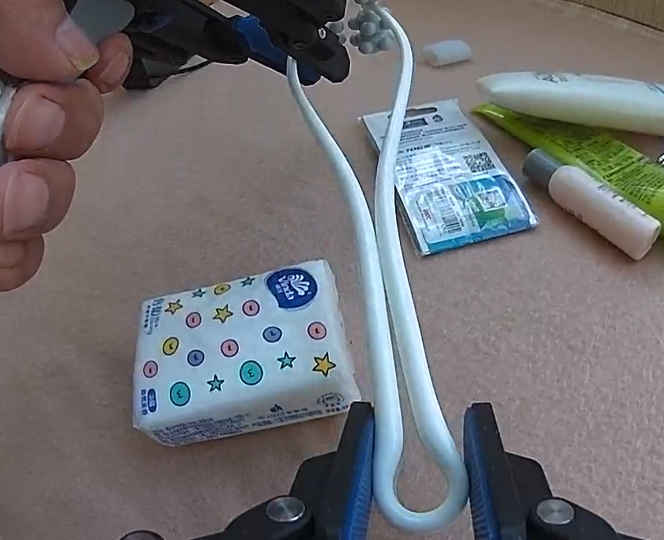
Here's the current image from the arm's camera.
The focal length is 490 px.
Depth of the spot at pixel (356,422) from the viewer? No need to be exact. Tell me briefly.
It's roughly 11 cm from the lens.
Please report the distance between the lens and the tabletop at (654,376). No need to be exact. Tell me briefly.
The depth is 15 cm.
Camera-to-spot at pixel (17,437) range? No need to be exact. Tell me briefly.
About 18 cm.
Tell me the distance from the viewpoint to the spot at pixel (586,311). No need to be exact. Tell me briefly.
Its depth is about 17 cm.
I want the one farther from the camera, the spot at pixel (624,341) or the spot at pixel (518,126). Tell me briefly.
I think the spot at pixel (518,126).
